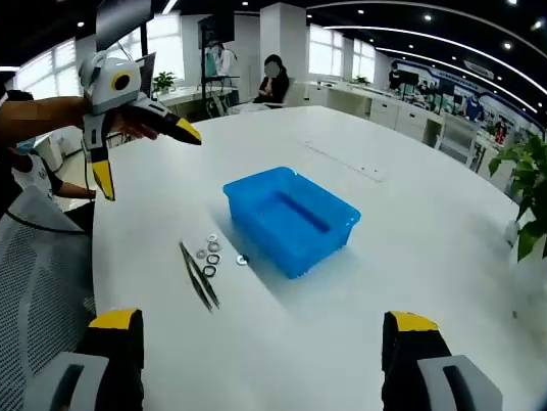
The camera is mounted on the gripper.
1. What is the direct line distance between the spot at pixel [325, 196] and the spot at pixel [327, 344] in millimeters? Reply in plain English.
Around 198 mm.
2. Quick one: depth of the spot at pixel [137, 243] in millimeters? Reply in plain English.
Around 281 mm.
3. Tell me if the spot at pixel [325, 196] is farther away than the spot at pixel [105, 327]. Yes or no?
Yes.
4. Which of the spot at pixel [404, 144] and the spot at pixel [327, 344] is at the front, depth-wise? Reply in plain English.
Should be the spot at pixel [327, 344].
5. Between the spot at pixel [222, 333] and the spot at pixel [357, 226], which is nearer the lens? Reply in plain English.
The spot at pixel [222, 333] is nearer the lens.
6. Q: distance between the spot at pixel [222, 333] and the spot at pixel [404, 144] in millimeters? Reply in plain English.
approx 888 mm
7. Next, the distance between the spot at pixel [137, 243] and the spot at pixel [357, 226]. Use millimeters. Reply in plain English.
I get 349 mm.
